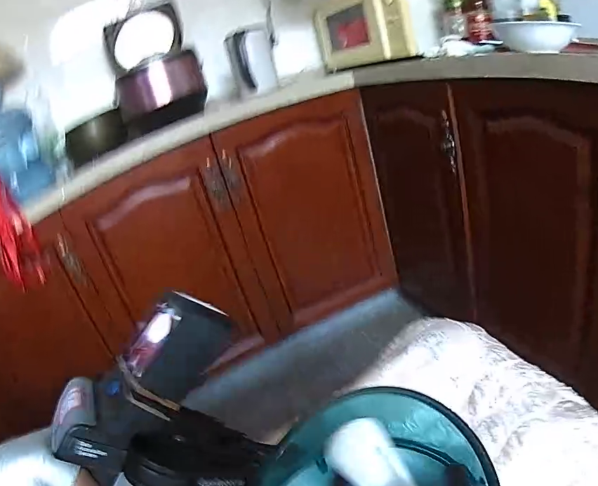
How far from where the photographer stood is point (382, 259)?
54.35 inches

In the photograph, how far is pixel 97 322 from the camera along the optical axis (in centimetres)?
110.7

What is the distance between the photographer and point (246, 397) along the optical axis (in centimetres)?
126.8

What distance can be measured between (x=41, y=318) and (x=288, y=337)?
765 mm

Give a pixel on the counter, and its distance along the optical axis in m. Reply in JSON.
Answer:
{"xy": [527, 63], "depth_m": 0.611}

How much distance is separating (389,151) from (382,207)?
0.221 m

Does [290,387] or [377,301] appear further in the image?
[377,301]

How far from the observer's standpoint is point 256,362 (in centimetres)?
131.6

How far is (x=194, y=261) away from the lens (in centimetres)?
116.4

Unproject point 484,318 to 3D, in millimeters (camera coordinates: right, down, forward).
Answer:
(468, 181, 1014)

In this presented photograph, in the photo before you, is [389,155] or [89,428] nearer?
[89,428]

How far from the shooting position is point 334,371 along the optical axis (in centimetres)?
125.0

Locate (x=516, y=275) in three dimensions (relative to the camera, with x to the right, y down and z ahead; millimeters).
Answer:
(462, 53, 850)

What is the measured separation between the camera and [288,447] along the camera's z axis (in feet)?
0.649

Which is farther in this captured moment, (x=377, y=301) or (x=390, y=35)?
(x=377, y=301)

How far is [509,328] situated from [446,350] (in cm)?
69.4

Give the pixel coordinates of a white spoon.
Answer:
(382,475)

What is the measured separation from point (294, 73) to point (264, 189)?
0.719 m

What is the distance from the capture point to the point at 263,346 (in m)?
1.313
